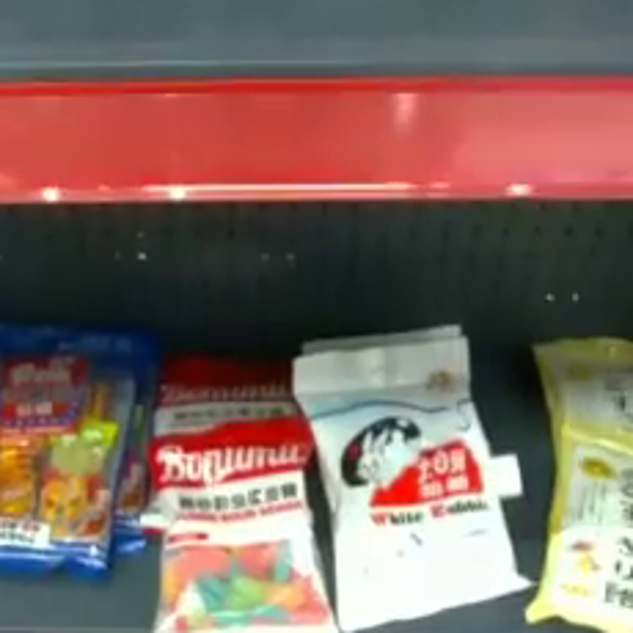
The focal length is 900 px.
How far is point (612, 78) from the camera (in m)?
0.30
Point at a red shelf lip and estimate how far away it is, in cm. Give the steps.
Location: (463, 136)
Edge pixels: (266, 81), (267, 197)
Span in the image = √((267 - 266)² + (197 - 81)²) = 116 px
Real span ≈ 3.8 cm
Depth = focal length × real span / span in the image = 900 × 3.8 / 116 = 29.5 cm
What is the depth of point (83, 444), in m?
0.69
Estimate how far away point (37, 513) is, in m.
0.65
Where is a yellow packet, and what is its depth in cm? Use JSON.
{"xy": [628, 582], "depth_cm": 61.5}
